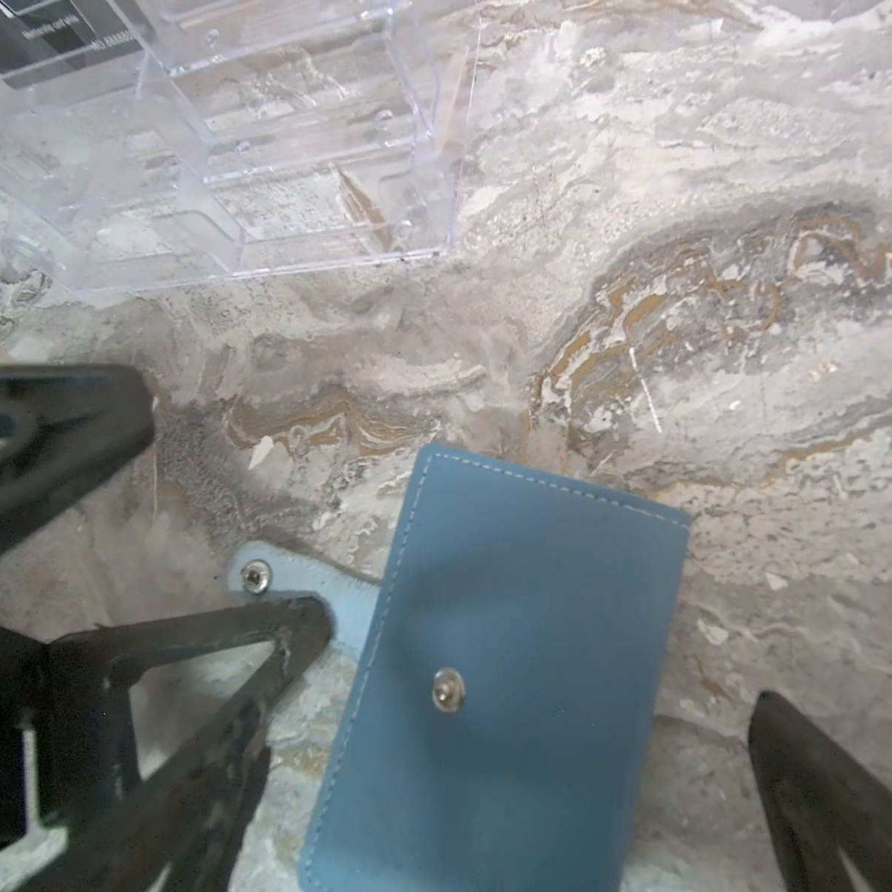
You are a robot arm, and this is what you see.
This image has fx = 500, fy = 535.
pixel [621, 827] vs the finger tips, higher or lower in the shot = lower
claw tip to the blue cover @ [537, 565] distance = 3.3cm
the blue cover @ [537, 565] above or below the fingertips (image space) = above
